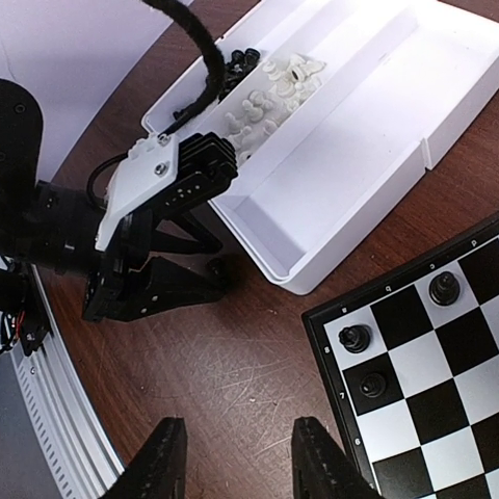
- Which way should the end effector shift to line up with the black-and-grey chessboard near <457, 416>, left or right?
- Right.
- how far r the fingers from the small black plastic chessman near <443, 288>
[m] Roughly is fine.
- Roughly 0.15 metres.
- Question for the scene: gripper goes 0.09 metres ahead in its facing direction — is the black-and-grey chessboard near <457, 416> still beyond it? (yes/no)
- No.
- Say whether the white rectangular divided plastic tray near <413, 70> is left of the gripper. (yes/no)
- No.
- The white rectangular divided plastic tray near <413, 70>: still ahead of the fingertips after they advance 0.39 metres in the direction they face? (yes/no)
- No.
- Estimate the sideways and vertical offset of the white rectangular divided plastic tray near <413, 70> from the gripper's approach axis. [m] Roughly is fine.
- Right: 0.16 metres, up: 0.13 metres.
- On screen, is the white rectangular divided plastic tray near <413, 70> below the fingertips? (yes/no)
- No.
